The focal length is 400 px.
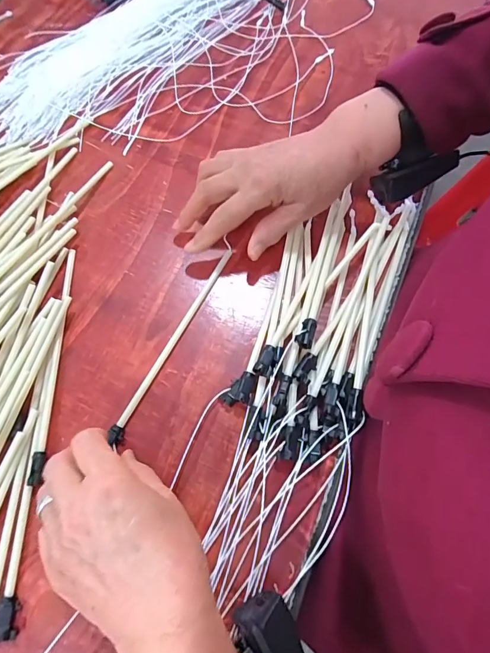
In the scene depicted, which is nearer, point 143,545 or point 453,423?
point 453,423

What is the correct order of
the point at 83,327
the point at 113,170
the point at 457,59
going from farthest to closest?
the point at 113,170 → the point at 83,327 → the point at 457,59

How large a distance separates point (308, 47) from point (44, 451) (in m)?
0.511

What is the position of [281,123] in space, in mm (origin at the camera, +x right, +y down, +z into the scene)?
(40, -225, 424)

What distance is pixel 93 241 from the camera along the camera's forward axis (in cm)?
37.2

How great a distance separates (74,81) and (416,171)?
38.2cm

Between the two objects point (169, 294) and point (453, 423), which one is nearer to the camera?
point (453, 423)

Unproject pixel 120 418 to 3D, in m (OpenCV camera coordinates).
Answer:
(-0.099, 0.071, 0.317)

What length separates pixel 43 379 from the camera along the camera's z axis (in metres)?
0.328

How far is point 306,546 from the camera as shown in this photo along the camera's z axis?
11.86 inches

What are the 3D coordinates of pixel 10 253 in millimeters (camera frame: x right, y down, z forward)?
(-206, -64, 335)

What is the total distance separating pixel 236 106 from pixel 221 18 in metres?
0.147

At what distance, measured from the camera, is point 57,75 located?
0.423m

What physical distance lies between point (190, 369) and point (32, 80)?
38.3cm

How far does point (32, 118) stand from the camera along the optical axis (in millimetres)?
410

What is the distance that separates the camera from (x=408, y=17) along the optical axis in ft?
1.591

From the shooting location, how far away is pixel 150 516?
0.231m

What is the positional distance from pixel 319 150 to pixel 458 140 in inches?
4.40

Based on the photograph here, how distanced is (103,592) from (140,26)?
0.562 meters

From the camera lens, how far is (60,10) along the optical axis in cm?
48.3

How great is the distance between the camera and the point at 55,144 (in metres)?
0.403

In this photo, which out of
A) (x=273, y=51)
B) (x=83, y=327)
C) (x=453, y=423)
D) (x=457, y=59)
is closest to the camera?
(x=453, y=423)

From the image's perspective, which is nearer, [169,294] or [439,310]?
[439,310]
